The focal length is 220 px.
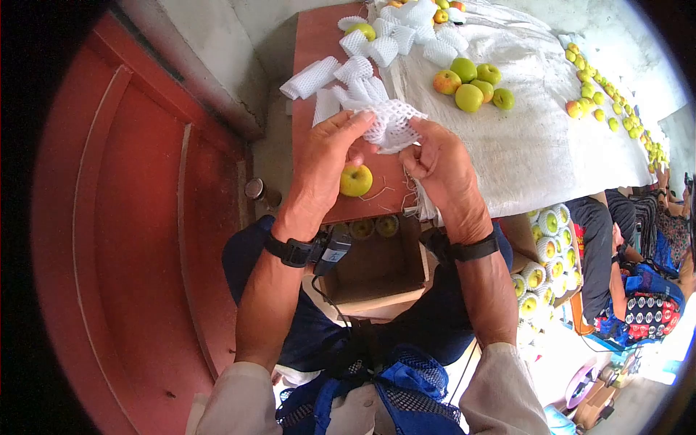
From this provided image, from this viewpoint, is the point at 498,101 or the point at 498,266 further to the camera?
the point at 498,101

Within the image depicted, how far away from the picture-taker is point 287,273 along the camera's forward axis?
255 mm

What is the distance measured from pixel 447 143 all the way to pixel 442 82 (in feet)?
0.93

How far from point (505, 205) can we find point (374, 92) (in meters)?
0.36

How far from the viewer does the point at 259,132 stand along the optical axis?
76.3 centimetres

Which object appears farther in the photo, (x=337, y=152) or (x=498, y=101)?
(x=498, y=101)

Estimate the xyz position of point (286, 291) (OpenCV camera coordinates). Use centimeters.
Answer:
(-10.5, 8.5, 26.0)

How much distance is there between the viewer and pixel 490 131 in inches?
16.70

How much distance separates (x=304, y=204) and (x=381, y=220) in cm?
53.4

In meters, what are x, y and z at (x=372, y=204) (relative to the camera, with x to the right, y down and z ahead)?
(0.006, -0.037, 0.405)

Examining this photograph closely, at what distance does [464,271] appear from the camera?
0.30 m

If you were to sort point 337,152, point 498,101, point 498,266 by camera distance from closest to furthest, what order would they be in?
1. point 337,152
2. point 498,266
3. point 498,101

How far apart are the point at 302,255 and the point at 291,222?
0.144 feet

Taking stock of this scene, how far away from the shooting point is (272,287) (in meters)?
0.25

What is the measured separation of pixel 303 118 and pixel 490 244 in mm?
442

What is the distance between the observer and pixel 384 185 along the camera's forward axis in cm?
41.2

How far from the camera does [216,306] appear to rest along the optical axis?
0.44m

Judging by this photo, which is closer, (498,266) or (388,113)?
(388,113)

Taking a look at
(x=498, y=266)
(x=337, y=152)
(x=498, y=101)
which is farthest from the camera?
(x=498, y=101)

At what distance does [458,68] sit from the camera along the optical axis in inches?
15.44

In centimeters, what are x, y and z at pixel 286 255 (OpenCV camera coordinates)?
(-9.6, 3.6, 24.4)

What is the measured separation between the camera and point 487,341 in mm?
283

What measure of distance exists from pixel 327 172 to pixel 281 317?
7.78 inches
